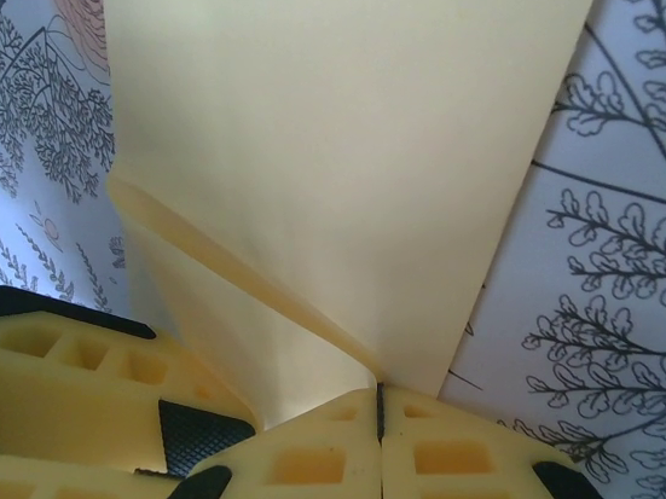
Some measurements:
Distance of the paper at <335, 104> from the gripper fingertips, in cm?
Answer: 5.9
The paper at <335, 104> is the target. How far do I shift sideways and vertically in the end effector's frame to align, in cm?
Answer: left 0.7 / up 5.8
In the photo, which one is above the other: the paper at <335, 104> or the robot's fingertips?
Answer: the paper at <335, 104>
